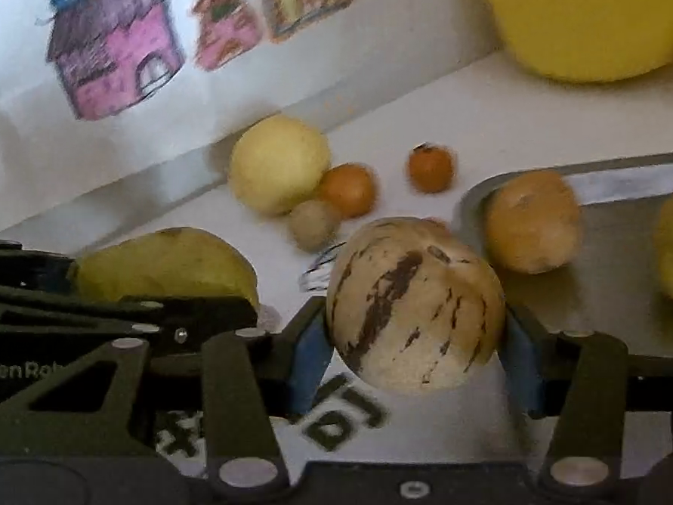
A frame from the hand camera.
Leaving out the nearer of the large round yellow fruit at 280,162 and the brown oblong fruit at 415,312 to the camera, is the brown oblong fruit at 415,312 the one left?
no
Which direction, left or right, should a viewer glance to move from the large round yellow fruit at 280,162 over to the brown oblong fruit at 415,312 in this picture?
right
If the brown oblong fruit at 415,312 and the large round yellow fruit at 280,162 were lined up directly in front of the lens without changing how far each is from it, which would be at least partly hidden, the brown oblong fruit at 415,312 or the large round yellow fruit at 280,162?
the large round yellow fruit
Plotting raw top-origin pixel (x, y) centers on a standard y-up chart, which point sits nearer the chart's top, the brown oblong fruit at 415,312 or the large round yellow fruit at 280,162?
the brown oblong fruit
